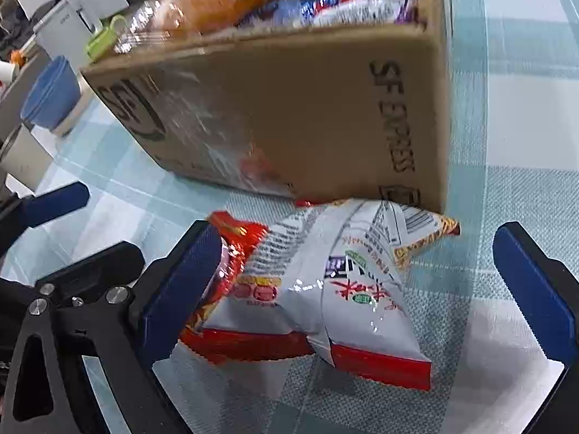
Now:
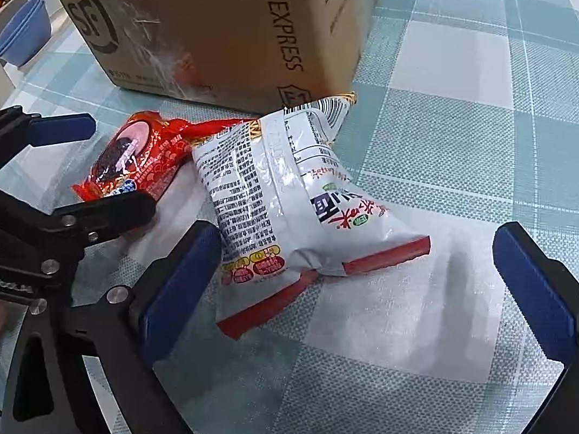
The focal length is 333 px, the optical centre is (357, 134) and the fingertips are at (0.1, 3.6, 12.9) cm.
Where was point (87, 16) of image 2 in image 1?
[122, 101]
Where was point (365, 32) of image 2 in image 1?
[452, 97]
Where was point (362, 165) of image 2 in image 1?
[476, 263]
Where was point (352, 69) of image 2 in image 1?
[448, 148]
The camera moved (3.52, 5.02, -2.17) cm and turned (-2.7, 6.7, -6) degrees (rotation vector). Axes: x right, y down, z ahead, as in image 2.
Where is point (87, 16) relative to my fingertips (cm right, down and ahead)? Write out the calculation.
Match in image 1: (122, 101)
Lens distortion: too large to triangulate
Depth by eye ≈ 18.1 cm
Right of the camera ≈ -20.9 cm
Down from the camera ≈ -9.1 cm
Offset = (right, down, depth) − fingertips = (-20.9, -9.1, 18.1) − (0.1, 3.6, 12.9) = (-21.0, -12.7, 5.2) cm
Between the fingers? no
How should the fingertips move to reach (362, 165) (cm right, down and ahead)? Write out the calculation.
Match in image 1: (476, 263)
Lens distortion: too large to triangulate
Depth by eye ≈ 19.6 cm
Right of the camera = (x − centre x) × depth / focal length = (362 − 357) × 19.6 / 333 = 0.3 cm
Down from the camera = (y − centre y) × depth / focal length = (165 − 134) × 19.6 / 333 = 1.8 cm
Offset = (right, down, depth) − fingertips = (0.3, 1.8, 19.6) − (0.1, 3.6, 12.9) = (0.2, -1.8, 6.7) cm
Between the fingers? no
